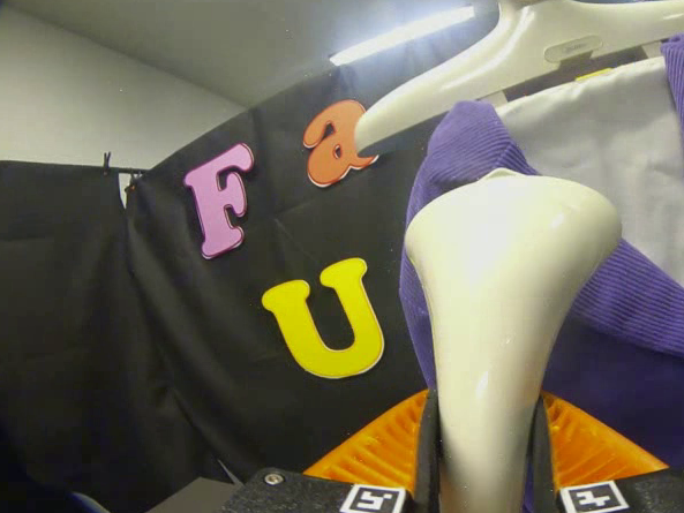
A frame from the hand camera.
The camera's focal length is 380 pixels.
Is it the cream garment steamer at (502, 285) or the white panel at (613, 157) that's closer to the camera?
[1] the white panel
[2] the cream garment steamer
2
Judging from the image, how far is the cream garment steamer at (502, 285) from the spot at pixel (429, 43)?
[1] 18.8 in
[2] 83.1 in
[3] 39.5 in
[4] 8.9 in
3
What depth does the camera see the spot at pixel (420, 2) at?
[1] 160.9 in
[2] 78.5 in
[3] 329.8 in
2
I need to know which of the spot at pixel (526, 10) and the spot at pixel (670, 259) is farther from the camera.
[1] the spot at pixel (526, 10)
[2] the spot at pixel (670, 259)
1
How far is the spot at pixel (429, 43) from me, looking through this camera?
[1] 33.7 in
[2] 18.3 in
1
